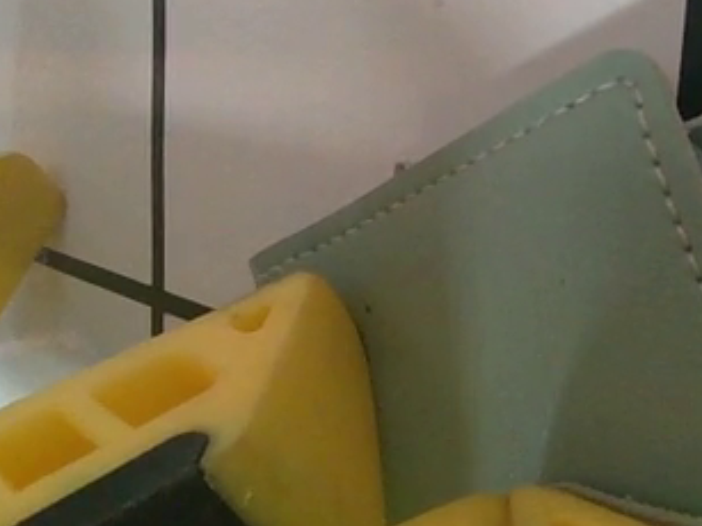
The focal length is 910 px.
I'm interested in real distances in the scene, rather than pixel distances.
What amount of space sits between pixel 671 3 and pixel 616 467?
0.05 m

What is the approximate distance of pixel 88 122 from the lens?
7.10 inches

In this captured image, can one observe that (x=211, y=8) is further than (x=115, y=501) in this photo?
Yes

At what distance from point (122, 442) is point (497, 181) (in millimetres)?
47

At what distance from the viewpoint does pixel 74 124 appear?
18.4 centimetres

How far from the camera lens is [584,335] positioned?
0.09 metres

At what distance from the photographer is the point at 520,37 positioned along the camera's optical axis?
0.11m

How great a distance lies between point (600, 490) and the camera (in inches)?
3.74

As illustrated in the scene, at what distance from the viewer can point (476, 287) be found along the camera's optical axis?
107 millimetres

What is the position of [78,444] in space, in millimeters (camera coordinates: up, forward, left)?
(-17, 91, 25)

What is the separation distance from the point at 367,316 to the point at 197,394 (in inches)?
1.27

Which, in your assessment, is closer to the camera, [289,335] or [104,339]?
[289,335]

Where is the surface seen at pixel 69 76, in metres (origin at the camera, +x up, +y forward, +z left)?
(0.036, 0.183, 0.054)

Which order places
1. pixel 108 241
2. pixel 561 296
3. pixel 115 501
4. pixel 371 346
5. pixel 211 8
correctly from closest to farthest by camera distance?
pixel 115 501, pixel 561 296, pixel 371 346, pixel 211 8, pixel 108 241

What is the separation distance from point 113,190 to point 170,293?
2.4cm

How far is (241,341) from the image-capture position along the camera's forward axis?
98mm

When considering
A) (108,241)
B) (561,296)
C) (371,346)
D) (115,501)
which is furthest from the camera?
(108,241)

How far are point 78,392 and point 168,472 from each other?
2.0cm

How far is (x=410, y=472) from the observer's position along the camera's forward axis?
0.393 feet

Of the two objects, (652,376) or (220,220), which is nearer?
(652,376)

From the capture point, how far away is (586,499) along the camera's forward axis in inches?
3.67

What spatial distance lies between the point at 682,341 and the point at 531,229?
0.070ft

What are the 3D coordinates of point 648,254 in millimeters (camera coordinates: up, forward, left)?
(1, 87, -30)
